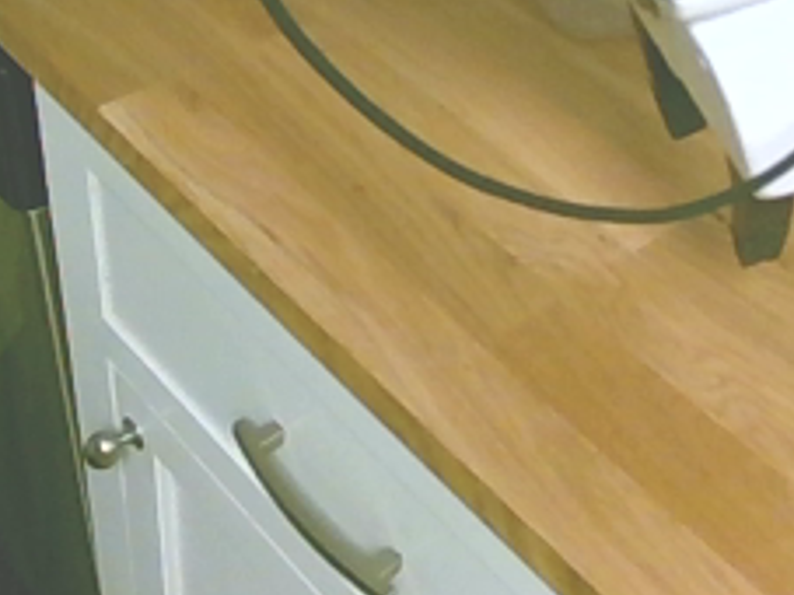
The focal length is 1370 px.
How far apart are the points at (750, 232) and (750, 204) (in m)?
0.020
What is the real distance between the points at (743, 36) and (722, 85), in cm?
1.8
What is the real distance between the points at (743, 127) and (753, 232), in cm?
11.5
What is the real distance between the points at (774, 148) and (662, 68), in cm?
15.8
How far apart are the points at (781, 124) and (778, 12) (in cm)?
3.8
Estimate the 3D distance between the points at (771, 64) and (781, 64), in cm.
0.3
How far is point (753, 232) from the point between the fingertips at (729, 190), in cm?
6.0
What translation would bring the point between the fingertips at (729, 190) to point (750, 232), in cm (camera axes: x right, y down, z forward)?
-0.2, 1.3, -5.9
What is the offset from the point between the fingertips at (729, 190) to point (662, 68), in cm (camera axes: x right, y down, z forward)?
-2.9, -5.4, -0.1
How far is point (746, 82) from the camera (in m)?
0.433
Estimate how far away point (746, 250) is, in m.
0.557
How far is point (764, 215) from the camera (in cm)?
53.8
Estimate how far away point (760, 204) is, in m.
0.531
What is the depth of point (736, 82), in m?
0.432
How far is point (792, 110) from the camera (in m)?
0.441
